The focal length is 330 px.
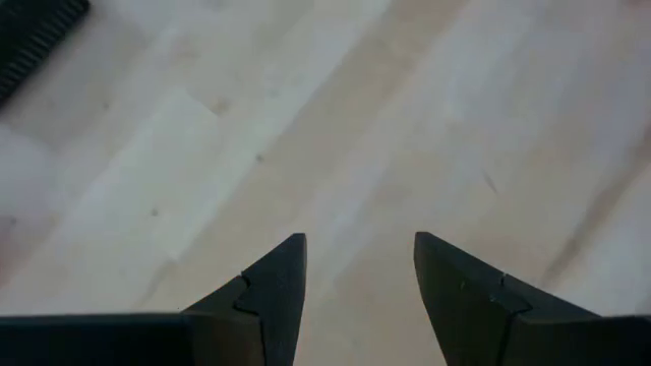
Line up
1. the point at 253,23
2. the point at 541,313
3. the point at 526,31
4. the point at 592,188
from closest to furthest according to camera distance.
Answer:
the point at 541,313 → the point at 592,188 → the point at 526,31 → the point at 253,23

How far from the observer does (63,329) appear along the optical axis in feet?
0.12

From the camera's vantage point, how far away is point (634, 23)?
21.6cm

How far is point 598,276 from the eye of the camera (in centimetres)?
18.9

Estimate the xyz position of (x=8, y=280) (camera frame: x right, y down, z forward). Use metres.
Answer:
(-0.234, 0.069, 0.239)

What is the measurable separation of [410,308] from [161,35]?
278 millimetres

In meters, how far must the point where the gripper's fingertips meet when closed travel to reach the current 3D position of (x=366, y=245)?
0.10

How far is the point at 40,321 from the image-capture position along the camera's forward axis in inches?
1.41

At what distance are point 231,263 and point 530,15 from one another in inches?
10.51

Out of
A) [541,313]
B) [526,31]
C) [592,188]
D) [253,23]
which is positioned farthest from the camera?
[253,23]

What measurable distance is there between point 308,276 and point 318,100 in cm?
12.1

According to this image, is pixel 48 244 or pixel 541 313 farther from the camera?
pixel 48 244

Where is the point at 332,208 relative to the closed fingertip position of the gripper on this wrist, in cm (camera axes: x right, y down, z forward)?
(-0.8, -0.4, 10.8)

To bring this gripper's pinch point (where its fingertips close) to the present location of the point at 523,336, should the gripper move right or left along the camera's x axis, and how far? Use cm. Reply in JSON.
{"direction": "right", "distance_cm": 2.3}

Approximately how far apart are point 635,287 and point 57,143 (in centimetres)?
40.5

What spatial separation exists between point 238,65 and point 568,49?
231mm

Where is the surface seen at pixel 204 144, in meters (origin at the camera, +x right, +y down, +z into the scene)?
(-0.090, -0.030, 0.240)

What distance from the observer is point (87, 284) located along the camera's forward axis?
230 millimetres

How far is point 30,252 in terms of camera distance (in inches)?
9.49

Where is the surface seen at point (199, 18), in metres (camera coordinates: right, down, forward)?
(-0.103, -0.135, 0.263)

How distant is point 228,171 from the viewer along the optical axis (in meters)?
0.23

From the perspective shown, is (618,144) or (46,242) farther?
(46,242)

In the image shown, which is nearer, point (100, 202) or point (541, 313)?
point (541, 313)

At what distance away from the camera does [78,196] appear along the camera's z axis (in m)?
0.24

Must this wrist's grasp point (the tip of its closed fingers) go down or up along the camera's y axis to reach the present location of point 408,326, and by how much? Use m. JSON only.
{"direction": "down", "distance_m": 0.065}

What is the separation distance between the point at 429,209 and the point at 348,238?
5.5 cm

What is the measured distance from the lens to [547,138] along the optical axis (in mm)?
208
